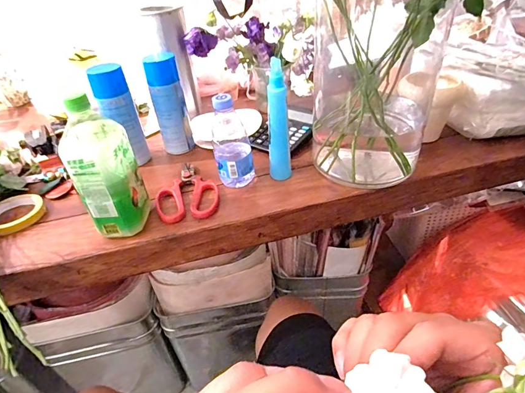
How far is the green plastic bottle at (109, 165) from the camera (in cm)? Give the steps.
Edge pixels: (66, 97), (136, 234)
True size ≈ 22.6 cm
Size in pixels = √((136 − 66)² + (234 − 97)²) = 154 px
Focal length ≈ 350 px
Depth = focal length × true size / size in pixels = 350 × 22.6 / 154 = 51.4 cm
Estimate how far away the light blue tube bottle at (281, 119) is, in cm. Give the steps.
Edge pixels: (275, 57), (281, 180)
True size ≈ 20.9 cm
Size in pixels = √((281 − 275)² + (180 − 57)²) = 123 px
Depth = focal length × true size / size in pixels = 350 × 20.9 / 123 = 59.5 cm
